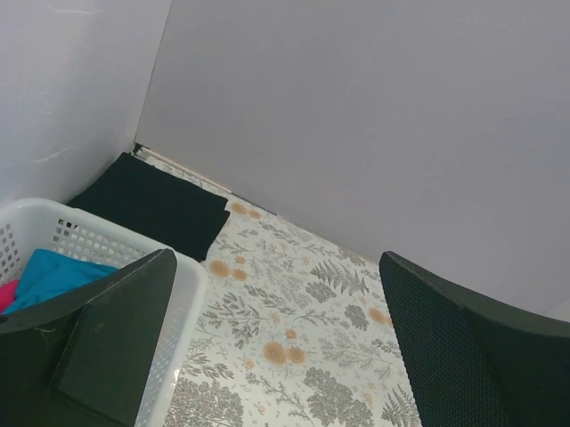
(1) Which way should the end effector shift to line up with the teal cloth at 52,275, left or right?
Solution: Left.
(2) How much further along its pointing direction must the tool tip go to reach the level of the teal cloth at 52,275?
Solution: 132 mm.
